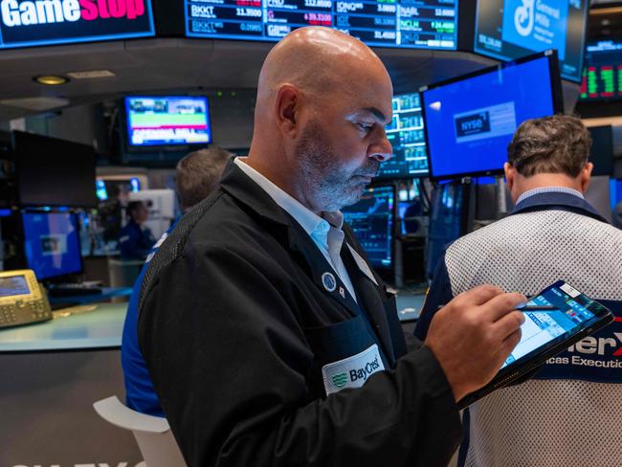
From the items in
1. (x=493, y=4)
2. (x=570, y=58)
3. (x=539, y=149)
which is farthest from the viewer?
(x=570, y=58)

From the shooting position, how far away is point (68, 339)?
2.33 meters

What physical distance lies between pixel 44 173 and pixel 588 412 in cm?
306

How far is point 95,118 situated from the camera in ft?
25.6

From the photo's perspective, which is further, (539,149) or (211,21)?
(211,21)

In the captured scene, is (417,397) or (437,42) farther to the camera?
(437,42)

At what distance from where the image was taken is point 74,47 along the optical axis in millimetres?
2580

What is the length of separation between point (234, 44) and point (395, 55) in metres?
0.86

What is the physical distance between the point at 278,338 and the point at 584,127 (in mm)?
1312

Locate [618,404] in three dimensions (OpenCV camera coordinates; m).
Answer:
(0.76, 0.42, 1.35)

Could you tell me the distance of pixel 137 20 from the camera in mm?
2498

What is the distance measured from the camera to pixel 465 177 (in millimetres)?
2340

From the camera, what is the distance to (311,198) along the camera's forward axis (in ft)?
3.04

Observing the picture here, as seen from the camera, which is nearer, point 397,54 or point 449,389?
point 449,389

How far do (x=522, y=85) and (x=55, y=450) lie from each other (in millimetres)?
2394

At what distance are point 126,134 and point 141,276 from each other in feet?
12.2

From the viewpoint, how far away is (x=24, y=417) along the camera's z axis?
7.64ft

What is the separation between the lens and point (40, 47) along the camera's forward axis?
2592 millimetres

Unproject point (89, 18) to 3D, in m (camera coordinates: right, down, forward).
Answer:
(-1.02, -0.99, 2.53)

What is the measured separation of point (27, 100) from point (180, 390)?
3821mm

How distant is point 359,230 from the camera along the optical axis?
2963 millimetres

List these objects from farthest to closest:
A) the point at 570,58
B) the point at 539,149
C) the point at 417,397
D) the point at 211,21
the point at 570,58, the point at 211,21, the point at 539,149, the point at 417,397

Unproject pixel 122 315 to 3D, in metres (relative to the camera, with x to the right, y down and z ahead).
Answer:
(-1.00, 0.43, 2.91)
